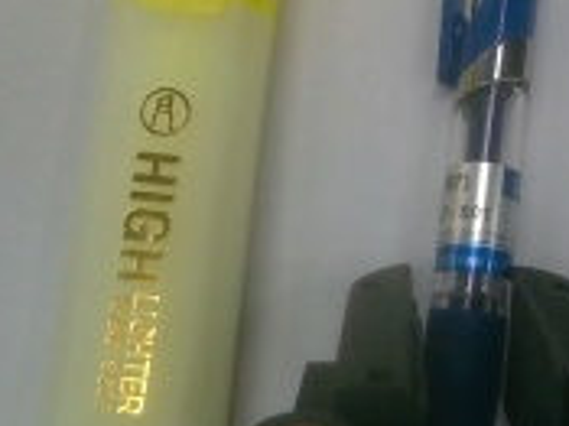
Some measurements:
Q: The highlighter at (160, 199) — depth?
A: That's 10.4 centimetres.
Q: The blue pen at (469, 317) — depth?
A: That's 8.5 centimetres.
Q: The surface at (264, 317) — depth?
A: That's 11.3 centimetres.
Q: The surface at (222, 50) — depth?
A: That's 11.0 centimetres.
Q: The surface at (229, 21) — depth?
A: That's 11.1 centimetres.
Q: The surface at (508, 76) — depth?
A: That's 9.2 centimetres.
